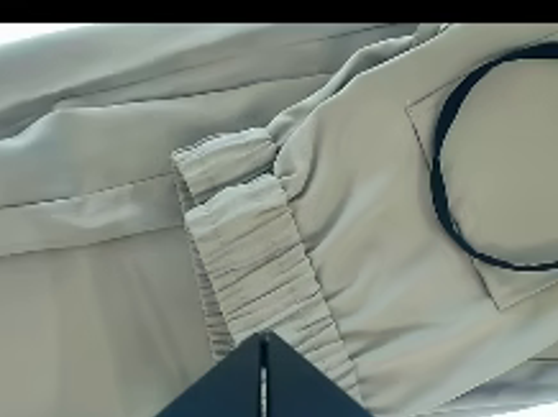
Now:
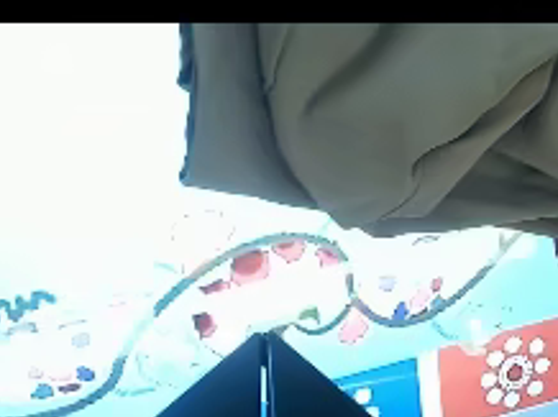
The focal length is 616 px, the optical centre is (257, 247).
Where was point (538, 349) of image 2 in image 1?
out of view
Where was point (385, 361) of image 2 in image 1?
out of view
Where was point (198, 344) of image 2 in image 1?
out of view
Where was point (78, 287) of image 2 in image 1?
out of view
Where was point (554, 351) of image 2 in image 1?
out of view
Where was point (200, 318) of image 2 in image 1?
out of view
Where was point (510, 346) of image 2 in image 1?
out of view
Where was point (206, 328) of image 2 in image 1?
out of view
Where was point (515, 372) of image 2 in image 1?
out of view
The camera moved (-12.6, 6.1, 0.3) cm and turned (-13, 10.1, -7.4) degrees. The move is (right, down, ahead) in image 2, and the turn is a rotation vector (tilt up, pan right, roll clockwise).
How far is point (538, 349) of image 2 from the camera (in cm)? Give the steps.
Same point in image 1: out of view, so can't triangulate
Depth by eye ~ 43.9 cm
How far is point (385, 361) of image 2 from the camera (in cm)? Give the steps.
Same point in image 1: out of view, so can't triangulate
Depth by eye ~ 42.0 cm
